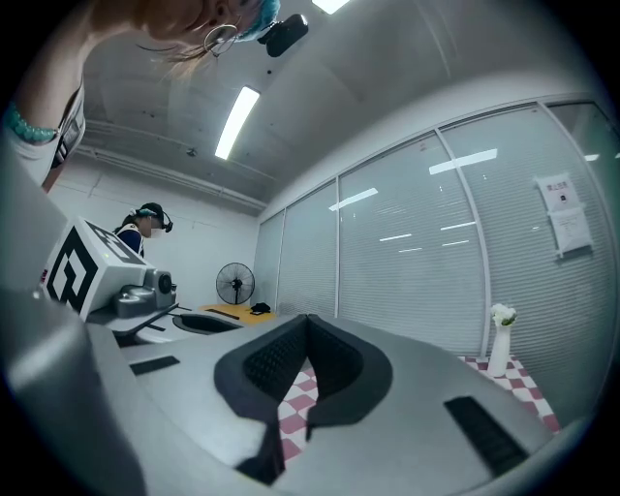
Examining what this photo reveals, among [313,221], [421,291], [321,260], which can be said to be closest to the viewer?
[421,291]

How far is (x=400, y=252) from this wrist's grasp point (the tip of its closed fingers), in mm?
1053

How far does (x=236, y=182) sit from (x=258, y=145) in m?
1.007

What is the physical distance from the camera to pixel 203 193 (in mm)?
2696

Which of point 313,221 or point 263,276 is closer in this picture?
point 313,221

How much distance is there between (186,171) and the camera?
7.747ft

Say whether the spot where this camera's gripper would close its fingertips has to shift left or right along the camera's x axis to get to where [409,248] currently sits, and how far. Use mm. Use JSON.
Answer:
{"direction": "right", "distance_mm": 687}

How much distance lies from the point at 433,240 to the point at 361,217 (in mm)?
615

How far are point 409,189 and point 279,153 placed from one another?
256.7cm

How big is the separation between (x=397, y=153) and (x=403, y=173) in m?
0.241

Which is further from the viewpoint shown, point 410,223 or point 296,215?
point 296,215

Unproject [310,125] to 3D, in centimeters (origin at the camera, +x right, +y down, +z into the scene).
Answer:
(-0.6, -198.4, 202.5)

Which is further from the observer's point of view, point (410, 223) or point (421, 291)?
point (410, 223)

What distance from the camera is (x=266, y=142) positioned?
237.2cm

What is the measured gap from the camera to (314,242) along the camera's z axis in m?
1.652

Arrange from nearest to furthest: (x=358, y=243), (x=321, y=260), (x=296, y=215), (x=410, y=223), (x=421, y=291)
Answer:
(x=421, y=291), (x=410, y=223), (x=358, y=243), (x=321, y=260), (x=296, y=215)

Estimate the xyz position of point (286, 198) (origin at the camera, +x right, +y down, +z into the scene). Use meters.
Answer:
(-0.415, -0.794, 2.386)

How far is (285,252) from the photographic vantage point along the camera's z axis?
2.078 meters

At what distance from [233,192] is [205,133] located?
130.2cm

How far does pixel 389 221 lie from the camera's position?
104.3 cm

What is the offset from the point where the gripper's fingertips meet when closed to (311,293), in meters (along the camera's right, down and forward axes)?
(0.014, 0.462, 1.410)

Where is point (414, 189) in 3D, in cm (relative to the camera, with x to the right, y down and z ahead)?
(77.4, -41.7, 92.3)

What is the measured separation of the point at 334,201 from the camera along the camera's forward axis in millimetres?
1539

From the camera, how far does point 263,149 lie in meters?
2.512

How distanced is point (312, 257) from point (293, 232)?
56.8 centimetres

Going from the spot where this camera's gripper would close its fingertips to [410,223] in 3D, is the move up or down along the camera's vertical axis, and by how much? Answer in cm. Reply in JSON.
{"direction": "up", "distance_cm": 20.8}

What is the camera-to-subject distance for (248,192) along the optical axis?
3.151 meters
